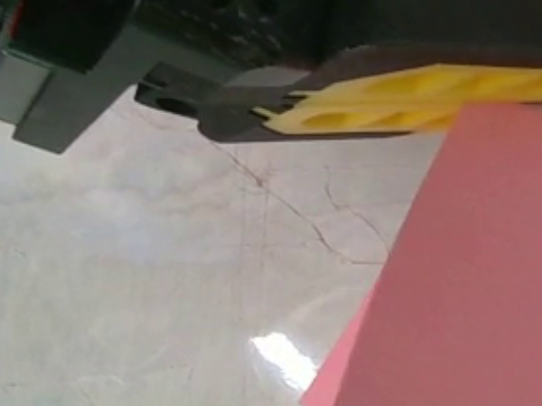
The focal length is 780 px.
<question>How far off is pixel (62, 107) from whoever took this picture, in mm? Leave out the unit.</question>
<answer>102</answer>
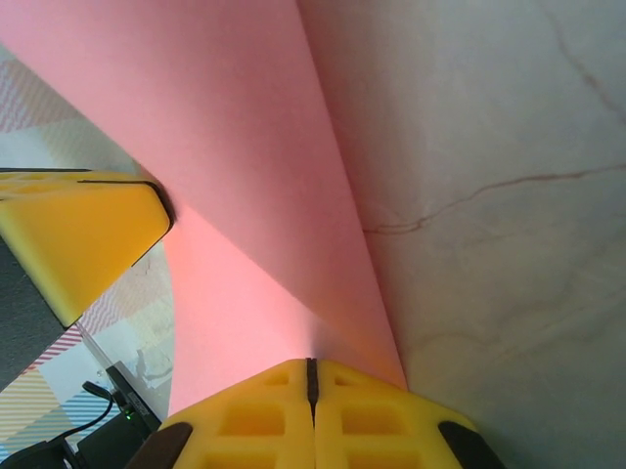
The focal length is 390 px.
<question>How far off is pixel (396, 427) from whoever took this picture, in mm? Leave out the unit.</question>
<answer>66</answer>
